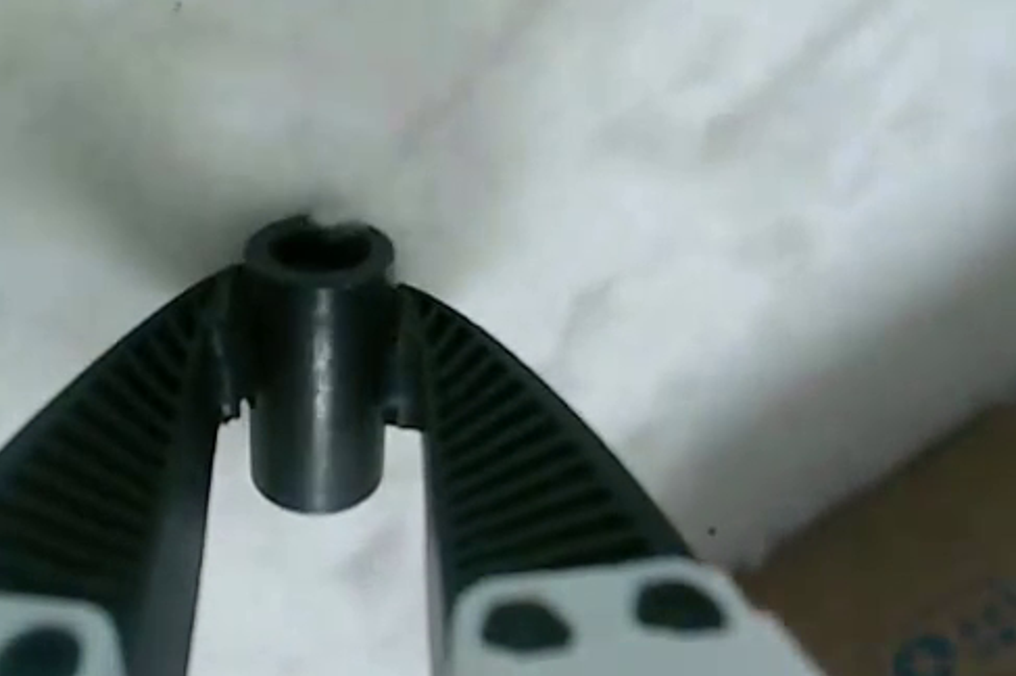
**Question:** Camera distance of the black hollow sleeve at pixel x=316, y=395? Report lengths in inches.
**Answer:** 5.0 in.

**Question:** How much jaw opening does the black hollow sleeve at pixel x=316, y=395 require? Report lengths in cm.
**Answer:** Just about 2.0 cm.

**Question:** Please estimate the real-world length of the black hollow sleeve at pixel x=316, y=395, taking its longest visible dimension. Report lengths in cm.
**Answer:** It's about 4.1 cm long.

